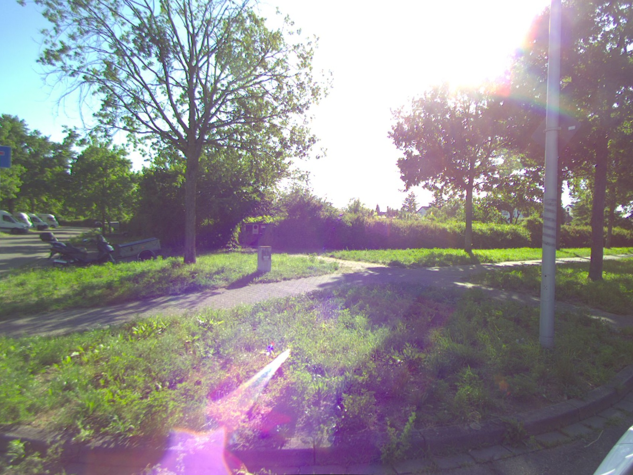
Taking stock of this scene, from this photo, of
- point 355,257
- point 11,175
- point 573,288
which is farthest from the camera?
point 11,175

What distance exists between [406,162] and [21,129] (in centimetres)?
5551

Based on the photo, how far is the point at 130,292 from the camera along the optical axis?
8117mm

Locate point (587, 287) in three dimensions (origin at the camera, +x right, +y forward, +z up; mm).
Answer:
(6475, 9213, -1158)

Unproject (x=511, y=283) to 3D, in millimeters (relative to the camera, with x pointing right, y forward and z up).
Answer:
(4986, 9909, -1125)

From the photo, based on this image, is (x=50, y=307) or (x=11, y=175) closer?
(x=50, y=307)

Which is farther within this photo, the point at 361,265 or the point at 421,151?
the point at 421,151

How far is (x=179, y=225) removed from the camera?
2158cm

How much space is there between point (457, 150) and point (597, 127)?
11181mm

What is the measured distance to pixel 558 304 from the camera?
23.9 feet

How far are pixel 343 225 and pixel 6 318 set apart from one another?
19.9 meters

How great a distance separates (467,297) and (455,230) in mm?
24063

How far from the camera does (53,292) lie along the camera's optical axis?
25.2 ft

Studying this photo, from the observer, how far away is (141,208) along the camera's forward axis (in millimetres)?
20451

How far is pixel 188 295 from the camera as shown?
8182 mm

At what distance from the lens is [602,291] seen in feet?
28.1

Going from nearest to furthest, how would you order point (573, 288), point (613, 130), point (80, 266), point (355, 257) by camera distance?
point (573, 288), point (613, 130), point (80, 266), point (355, 257)

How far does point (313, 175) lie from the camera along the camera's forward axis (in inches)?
1013

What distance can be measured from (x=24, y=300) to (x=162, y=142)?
6214mm

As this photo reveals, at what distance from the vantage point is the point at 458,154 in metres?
20.3

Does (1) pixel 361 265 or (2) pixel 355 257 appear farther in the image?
(2) pixel 355 257

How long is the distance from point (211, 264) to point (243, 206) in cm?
1006

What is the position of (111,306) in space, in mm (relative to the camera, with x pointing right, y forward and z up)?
(-3736, 7291, -1214)
